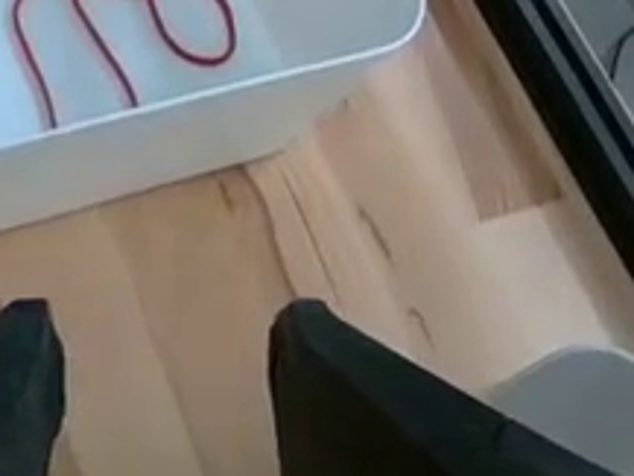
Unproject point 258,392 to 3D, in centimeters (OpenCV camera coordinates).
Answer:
(-2.0, 5.0, 32.0)

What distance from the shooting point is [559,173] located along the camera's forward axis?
1.317ft

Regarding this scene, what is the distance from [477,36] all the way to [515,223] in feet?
0.27

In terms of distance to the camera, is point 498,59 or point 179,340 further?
point 498,59

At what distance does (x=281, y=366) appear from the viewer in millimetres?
103

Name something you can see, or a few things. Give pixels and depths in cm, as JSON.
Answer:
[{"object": "light grey basket", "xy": [620, 421], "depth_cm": 28.7}]

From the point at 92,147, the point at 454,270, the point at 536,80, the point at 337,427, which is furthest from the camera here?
the point at 536,80

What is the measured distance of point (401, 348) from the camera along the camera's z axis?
1.136ft

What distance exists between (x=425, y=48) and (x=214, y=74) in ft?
0.31

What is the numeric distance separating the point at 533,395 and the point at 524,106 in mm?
162

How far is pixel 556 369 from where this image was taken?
0.27 metres

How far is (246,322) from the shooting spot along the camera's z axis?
0.33m

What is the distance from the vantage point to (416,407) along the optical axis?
0.273 feet

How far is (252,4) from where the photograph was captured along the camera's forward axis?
0.37 m

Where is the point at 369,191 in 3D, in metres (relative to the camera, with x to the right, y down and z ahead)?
(0.018, -0.018, 0.366)

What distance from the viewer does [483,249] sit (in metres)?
0.37

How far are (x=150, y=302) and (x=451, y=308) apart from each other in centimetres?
11.0

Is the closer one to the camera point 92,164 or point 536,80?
point 92,164
